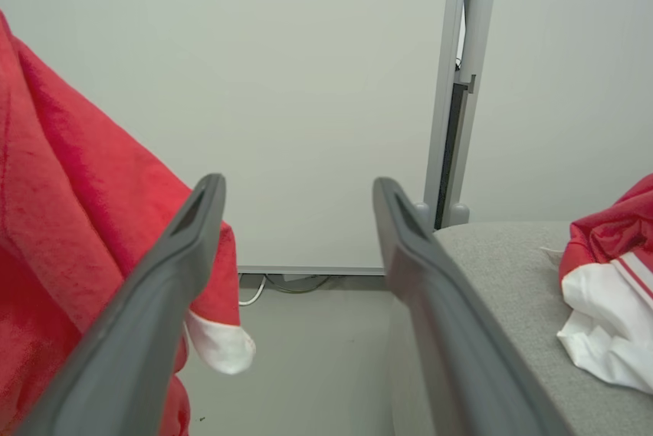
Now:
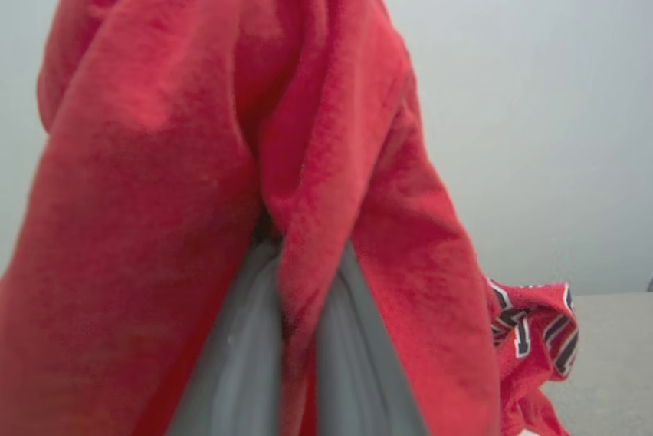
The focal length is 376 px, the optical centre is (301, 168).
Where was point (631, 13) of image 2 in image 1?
out of view
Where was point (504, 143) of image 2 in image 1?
out of view
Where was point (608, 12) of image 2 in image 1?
out of view
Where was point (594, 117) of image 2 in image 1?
out of view
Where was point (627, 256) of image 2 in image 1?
out of view
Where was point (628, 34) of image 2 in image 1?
out of view
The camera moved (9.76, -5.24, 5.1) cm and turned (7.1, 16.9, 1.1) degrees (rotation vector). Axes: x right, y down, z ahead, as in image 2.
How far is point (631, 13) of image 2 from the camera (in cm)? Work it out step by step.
Same point in image 1: out of view, so can't triangulate
Depth by eye ≈ 75.0 cm
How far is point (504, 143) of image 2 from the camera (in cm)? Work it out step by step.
Same point in image 1: out of view, so can't triangulate
Depth by eye ≈ 76.6 cm
